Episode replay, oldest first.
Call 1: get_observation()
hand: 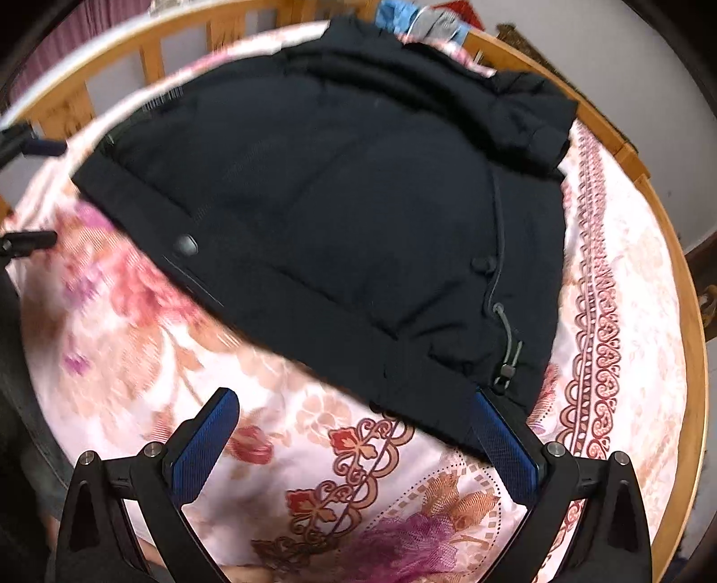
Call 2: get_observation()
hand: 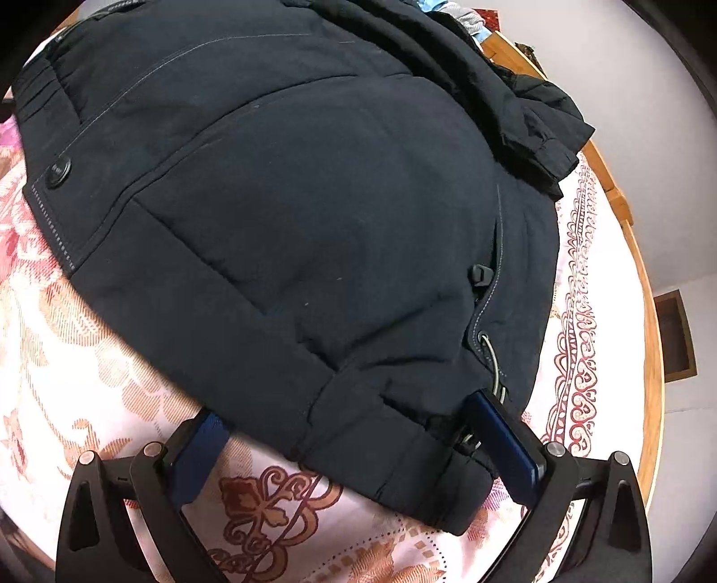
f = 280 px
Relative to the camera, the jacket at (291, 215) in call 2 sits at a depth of 4 inches.
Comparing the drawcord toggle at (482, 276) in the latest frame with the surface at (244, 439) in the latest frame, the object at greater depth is the drawcord toggle at (482, 276) in the latest frame.
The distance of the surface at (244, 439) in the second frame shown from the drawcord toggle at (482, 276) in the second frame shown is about 6 inches.
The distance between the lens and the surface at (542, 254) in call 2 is 7 inches.
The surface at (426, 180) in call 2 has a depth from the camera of 5 inches.
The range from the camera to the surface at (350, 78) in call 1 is 10 inches.
